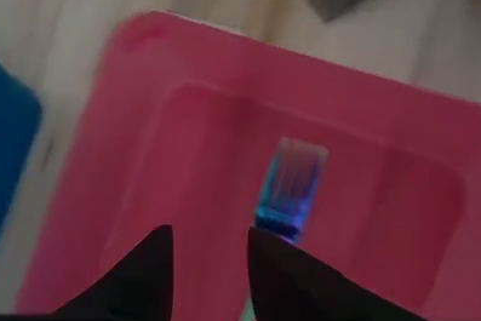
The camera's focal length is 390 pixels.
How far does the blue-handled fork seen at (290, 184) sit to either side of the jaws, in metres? 0.046 metres right, roughly.
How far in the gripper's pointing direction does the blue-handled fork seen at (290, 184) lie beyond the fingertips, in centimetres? Roughly 10.2 centimetres ahead of the tips.
